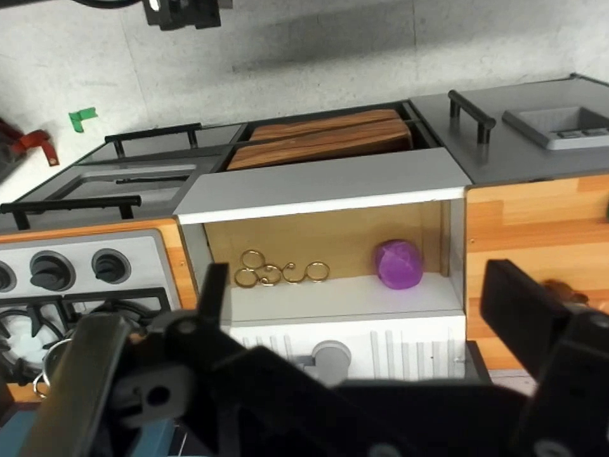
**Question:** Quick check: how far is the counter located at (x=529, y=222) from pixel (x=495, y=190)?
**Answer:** 2.1 inches

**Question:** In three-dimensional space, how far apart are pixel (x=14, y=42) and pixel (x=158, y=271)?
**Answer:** 32.7 inches

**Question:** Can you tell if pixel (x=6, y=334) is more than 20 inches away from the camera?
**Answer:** yes

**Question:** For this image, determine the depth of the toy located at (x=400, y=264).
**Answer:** 24.6 inches

